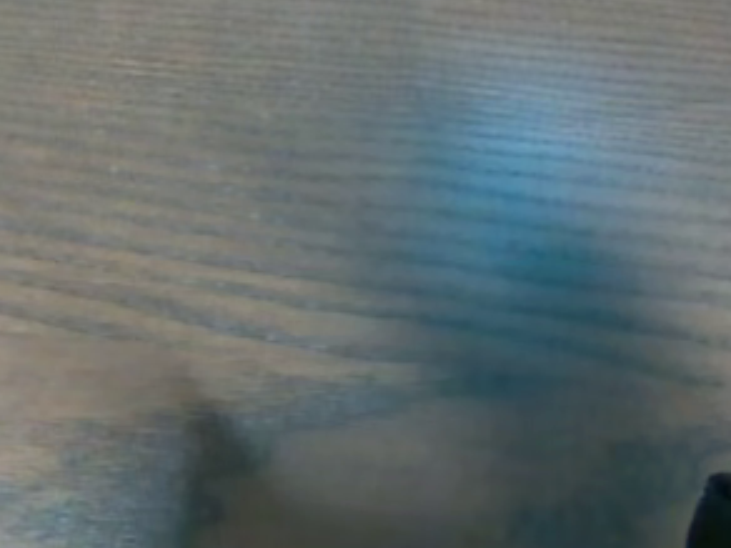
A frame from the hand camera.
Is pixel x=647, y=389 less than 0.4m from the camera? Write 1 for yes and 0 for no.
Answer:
1
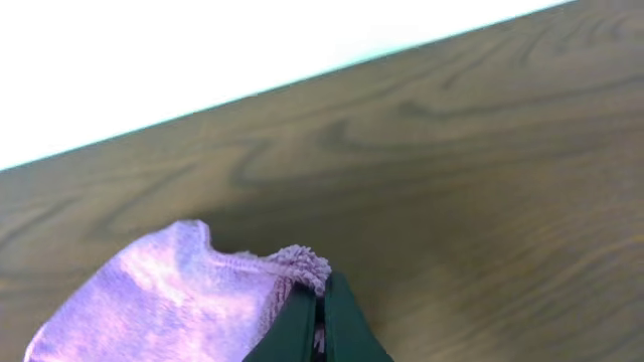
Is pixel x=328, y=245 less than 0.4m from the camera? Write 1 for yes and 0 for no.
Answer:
1
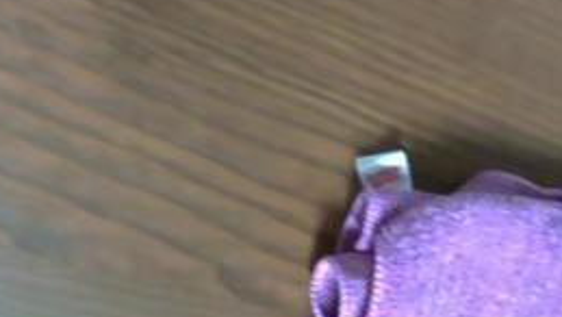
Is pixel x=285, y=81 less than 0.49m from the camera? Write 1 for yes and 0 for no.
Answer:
1
